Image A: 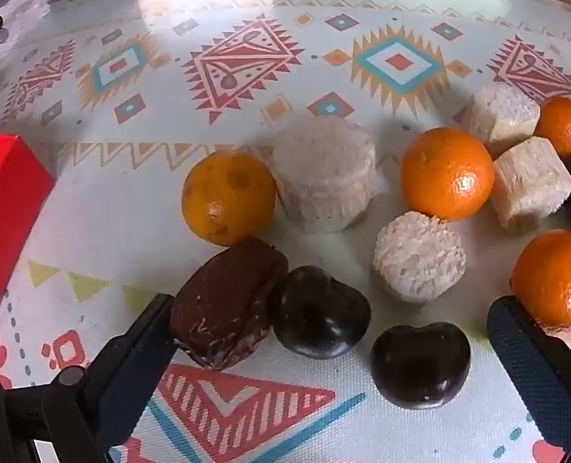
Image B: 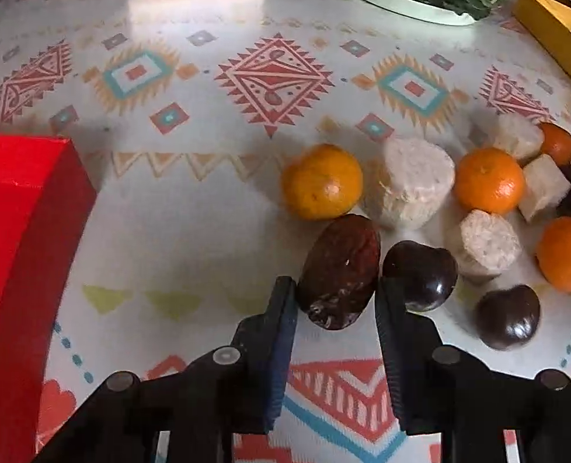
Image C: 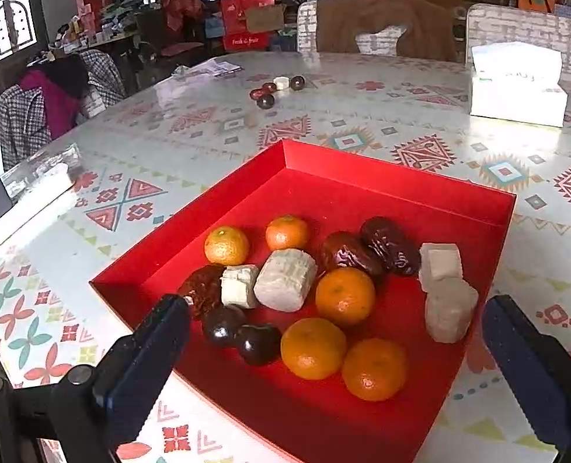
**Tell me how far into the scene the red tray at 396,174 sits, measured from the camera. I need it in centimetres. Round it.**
29 centimeters

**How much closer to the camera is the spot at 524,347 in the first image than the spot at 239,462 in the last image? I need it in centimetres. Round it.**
9 centimeters

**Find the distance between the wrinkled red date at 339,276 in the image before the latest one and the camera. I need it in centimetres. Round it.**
11 centimeters

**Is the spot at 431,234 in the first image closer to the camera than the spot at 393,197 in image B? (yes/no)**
yes

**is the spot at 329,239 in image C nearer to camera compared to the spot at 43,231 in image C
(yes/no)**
yes

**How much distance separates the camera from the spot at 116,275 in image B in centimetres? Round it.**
13 centimeters

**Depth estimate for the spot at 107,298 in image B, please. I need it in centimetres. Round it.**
13 centimeters

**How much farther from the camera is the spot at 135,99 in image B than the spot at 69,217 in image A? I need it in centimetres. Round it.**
4 centimeters

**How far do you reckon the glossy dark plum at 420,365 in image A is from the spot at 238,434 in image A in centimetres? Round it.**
6 centimeters

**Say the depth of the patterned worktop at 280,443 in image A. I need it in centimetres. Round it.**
10 centimeters

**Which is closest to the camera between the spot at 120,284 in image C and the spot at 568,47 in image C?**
the spot at 120,284 in image C

